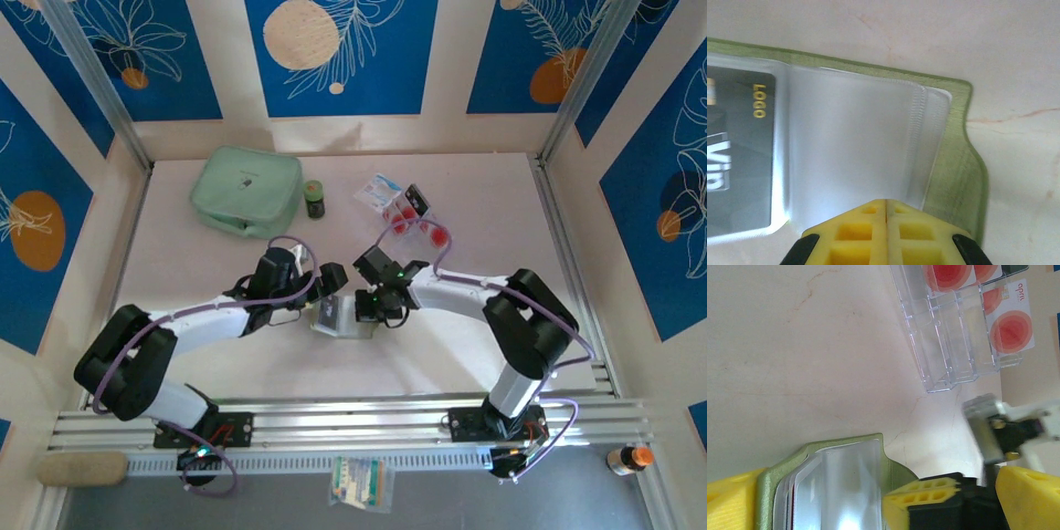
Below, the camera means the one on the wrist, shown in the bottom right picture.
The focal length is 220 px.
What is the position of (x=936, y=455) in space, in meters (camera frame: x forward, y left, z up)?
(0.295, -0.072, -0.080)

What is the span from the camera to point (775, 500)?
92 millimetres

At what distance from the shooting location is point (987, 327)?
0.896ft

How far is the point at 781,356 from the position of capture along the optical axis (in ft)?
0.478

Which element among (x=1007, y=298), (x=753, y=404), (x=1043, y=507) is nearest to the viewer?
(x=1043, y=507)

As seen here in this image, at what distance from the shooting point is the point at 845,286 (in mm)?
192

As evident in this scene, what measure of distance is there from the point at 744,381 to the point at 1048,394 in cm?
69.0

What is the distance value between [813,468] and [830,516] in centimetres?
4.0

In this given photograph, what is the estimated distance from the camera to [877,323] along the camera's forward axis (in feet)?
0.725

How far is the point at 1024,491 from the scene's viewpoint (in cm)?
7.6

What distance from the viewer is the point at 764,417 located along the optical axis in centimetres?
13.5

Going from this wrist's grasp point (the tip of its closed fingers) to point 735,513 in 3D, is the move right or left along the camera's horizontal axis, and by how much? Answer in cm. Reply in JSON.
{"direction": "left", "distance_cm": 4.9}

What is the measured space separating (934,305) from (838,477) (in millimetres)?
216

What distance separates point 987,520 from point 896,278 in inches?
9.79

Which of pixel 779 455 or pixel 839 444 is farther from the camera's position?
pixel 839 444

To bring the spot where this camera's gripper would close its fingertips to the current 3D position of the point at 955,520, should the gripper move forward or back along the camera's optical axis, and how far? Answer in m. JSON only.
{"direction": "forward", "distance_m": 0.041}

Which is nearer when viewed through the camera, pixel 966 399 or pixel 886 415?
pixel 886 415

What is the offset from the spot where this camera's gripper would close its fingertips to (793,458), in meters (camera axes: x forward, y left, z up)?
(0.050, 0.061, -0.006)

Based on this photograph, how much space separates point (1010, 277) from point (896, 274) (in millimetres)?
133

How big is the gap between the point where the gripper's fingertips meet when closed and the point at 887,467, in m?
0.127

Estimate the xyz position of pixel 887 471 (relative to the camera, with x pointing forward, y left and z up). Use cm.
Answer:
(21.5, -0.4, -7.3)

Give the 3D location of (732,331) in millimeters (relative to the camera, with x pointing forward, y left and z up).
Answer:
(125, 88, 38)

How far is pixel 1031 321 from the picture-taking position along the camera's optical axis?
265 millimetres

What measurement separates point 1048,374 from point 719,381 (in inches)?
27.73

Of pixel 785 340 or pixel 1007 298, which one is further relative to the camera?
pixel 1007 298

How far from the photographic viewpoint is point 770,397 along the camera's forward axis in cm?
13.9

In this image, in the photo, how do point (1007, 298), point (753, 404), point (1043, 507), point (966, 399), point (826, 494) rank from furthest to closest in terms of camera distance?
point (966, 399), point (1007, 298), point (826, 494), point (753, 404), point (1043, 507)
